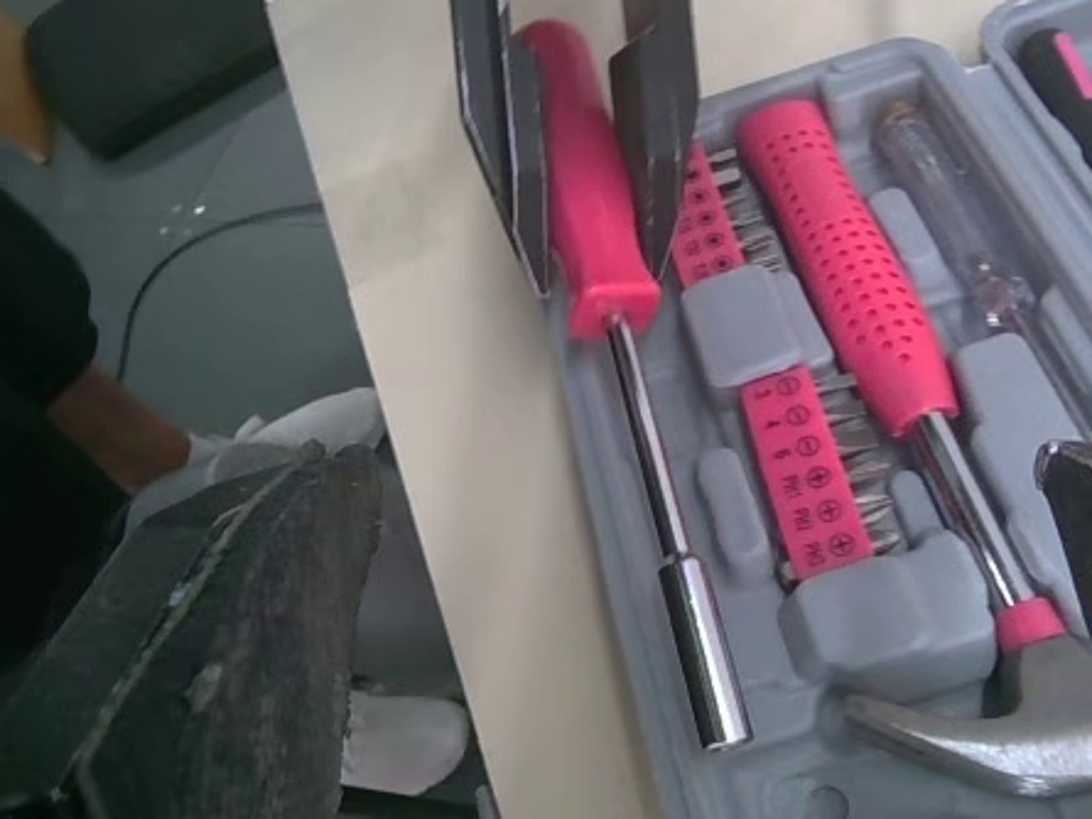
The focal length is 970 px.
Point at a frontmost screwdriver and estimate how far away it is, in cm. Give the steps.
Location: (617, 295)
Edges: (556, 23), (705, 746)
Apparent span = √((705 - 556)² + (746 - 23)²) = 738 px
Real span ≈ 16.1 cm
Distance = focal length × real span / apparent span = 970 × 16.1 / 738 = 21.2 cm
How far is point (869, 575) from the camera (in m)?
0.191
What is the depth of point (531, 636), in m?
0.213
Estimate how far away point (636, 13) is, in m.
0.212
